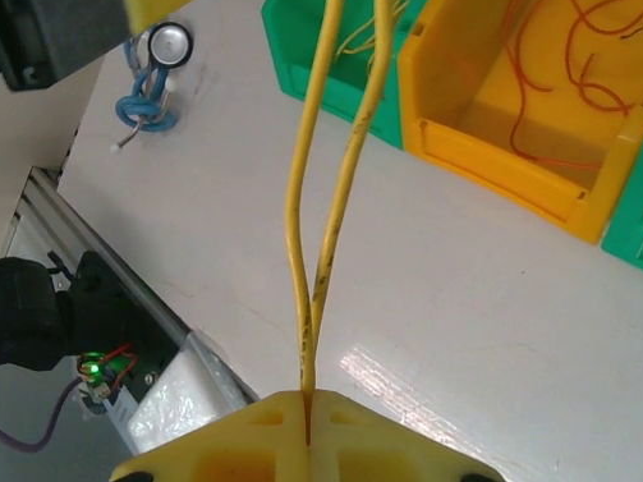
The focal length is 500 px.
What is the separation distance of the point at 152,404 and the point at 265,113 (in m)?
0.27

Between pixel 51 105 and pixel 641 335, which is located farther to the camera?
pixel 51 105

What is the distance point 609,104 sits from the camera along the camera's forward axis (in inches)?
10.69

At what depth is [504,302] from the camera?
29.5 cm

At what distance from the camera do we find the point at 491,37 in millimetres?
296

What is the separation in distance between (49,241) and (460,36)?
562 mm

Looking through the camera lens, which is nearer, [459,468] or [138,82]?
[459,468]

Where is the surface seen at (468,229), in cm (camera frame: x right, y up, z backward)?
(9.0, 0.7, -31.3)

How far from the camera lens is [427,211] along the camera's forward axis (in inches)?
12.99

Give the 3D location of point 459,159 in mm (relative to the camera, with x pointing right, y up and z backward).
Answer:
(76, 45, -281)

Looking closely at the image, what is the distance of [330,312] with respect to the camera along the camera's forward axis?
0.36 meters

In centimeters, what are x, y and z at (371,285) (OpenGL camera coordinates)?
(3.4, -3.1, -34.7)

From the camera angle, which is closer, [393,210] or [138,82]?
[393,210]

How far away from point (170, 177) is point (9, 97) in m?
0.30

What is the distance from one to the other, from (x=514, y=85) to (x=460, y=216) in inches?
3.31

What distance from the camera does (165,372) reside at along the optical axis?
0.43m

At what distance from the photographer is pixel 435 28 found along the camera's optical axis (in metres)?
0.26

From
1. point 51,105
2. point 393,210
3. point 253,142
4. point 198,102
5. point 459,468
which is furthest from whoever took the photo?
point 51,105

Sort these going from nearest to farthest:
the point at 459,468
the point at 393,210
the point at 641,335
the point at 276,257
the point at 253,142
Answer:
1. the point at 459,468
2. the point at 641,335
3. the point at 393,210
4. the point at 276,257
5. the point at 253,142

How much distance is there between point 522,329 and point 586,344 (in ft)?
0.11

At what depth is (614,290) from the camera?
264 mm

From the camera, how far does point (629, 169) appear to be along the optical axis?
0.21 metres

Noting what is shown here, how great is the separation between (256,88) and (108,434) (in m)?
0.37
